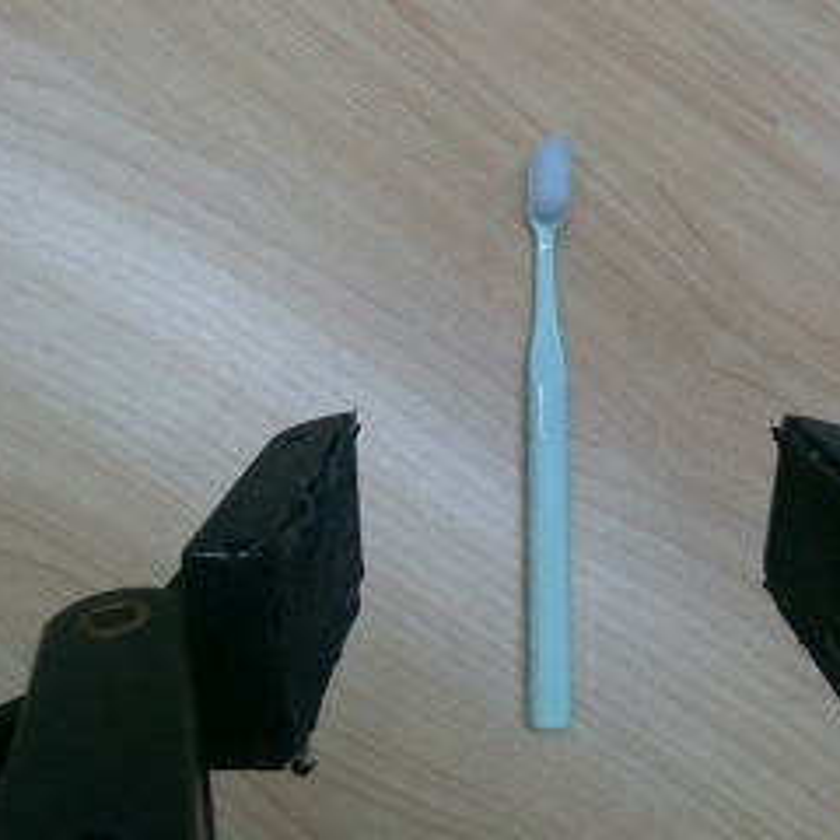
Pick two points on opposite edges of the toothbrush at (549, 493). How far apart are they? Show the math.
Physical size ~ 18.6 cm
Edge pixels: (549, 138), (549, 729)
Size in pixels = 729 - 138 = 591 px
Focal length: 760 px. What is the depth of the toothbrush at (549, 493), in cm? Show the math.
Depth = focal length * physical size / size in pixels = 760 * 18.6 / 591 = 23.9 cm
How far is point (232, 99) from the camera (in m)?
0.244
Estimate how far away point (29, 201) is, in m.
0.222
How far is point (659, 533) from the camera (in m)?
0.242
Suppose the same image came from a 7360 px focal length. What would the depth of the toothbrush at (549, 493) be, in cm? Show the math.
Depth = focal length * physical size / size in pixels = 7360 * 18.6 / 591 = 231.6 cm
